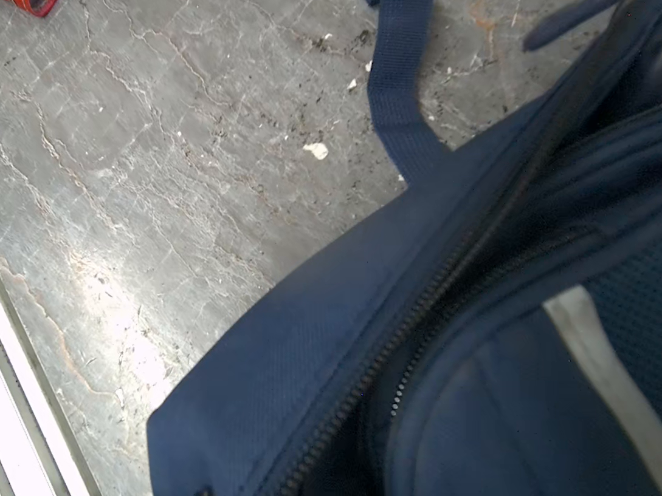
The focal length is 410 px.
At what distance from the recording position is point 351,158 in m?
0.23

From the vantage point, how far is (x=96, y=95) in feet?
0.74

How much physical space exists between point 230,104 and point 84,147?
0.295 ft

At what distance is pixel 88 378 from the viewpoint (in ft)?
0.65

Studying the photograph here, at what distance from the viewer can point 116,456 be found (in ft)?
0.63

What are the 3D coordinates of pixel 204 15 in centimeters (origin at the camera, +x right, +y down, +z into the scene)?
(-7.6, -12.9, 24.0)

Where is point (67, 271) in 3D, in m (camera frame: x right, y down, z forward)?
(-0.151, 0.012, 0.206)

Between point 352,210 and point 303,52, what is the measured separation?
0.09 m

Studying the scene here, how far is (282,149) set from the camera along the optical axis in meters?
0.23

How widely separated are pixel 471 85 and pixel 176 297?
7.31 inches

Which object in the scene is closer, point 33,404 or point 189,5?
point 33,404

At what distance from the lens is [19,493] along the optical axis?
183 millimetres

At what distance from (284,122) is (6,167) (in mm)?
171

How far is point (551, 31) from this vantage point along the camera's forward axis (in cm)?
25.0

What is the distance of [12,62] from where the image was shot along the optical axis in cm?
22.5

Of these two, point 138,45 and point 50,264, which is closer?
point 50,264

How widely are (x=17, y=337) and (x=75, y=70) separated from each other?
0.512 feet

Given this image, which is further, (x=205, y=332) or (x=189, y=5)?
(x=189, y=5)

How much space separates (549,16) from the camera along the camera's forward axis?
0.826ft

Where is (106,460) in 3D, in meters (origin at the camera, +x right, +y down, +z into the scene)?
(-0.119, 0.107, 0.191)
